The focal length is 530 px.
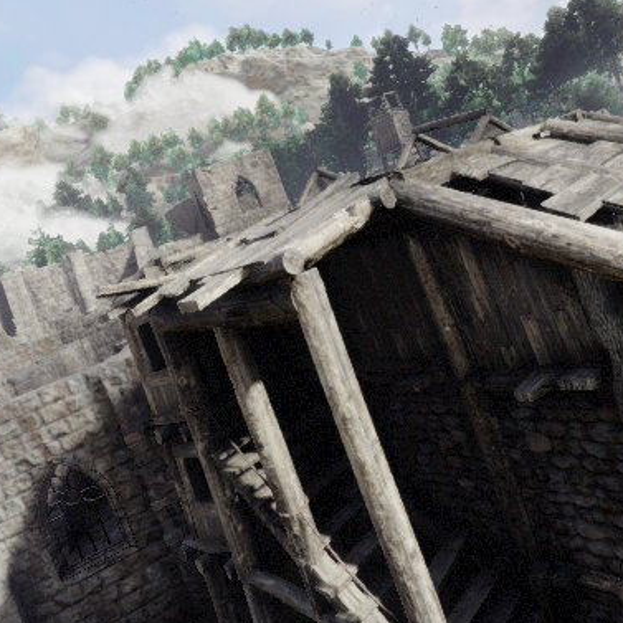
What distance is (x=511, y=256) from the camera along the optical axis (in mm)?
6600

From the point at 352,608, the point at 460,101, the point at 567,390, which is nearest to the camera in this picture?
the point at 567,390

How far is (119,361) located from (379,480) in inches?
423

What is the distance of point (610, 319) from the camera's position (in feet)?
19.0

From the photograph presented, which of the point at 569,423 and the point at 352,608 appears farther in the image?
the point at 352,608

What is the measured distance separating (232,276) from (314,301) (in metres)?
1.05

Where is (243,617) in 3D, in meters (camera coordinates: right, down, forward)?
(-1.39, 6.71, 13.33)

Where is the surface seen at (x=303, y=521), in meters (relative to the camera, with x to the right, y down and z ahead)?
(-0.06, 3.14, 8.77)

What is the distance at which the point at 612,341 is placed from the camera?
19.2 feet

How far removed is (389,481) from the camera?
688 cm

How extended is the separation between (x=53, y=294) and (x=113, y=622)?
31.4 metres

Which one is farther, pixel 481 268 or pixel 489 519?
pixel 489 519

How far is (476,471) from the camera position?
8.51 m

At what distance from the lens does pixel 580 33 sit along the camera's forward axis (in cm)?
5153

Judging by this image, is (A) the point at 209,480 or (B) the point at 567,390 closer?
(B) the point at 567,390

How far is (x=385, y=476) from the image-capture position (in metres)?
6.86

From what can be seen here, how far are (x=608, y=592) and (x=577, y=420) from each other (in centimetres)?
241

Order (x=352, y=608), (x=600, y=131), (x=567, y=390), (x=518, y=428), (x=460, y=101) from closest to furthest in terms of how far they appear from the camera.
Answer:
(x=567, y=390)
(x=518, y=428)
(x=352, y=608)
(x=600, y=131)
(x=460, y=101)

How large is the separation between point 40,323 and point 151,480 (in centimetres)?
3133

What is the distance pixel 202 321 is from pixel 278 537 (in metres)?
3.78

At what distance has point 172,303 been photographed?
31.6 feet

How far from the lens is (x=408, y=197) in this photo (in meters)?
7.27

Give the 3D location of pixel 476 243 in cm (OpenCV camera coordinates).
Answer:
(226, -93, 692)
